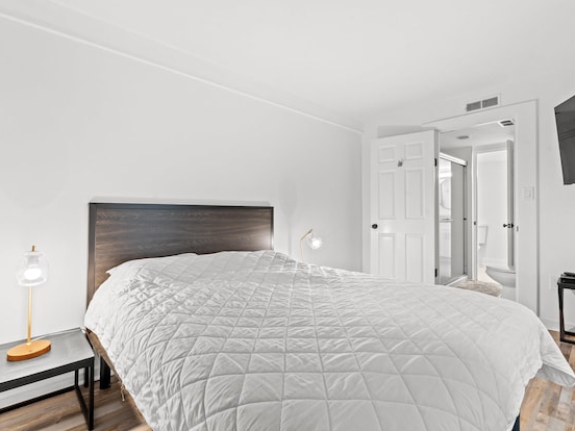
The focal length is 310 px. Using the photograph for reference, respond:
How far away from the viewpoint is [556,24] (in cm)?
214

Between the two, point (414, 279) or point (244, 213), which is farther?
point (414, 279)

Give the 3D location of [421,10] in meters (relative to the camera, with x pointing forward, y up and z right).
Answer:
(2.00, 1.32, 0.87)

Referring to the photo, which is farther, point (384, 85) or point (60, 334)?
point (384, 85)

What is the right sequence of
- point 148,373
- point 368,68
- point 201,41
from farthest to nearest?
1. point 368,68
2. point 201,41
3. point 148,373

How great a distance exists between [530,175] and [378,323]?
279 centimetres

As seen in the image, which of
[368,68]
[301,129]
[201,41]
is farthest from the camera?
[301,129]

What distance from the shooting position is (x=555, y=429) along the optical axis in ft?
5.03

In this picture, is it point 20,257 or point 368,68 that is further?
point 368,68

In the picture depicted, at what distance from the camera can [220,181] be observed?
2796mm

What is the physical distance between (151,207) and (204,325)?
1.36m

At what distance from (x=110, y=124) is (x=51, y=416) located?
178 cm

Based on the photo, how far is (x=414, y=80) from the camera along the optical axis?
3.09 m

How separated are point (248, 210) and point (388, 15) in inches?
73.2

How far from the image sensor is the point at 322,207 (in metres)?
3.76

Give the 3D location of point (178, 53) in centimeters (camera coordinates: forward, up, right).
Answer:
(253, 130, -87)

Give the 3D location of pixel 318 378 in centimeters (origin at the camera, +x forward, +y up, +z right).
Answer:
(85, -44, 8)

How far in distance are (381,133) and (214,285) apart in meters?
3.24

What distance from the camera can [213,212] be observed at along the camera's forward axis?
2.67 meters

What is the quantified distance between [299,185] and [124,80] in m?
1.89

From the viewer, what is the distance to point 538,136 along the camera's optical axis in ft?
9.68

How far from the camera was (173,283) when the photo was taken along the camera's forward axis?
1862 mm

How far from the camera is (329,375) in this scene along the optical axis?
2.83 feet
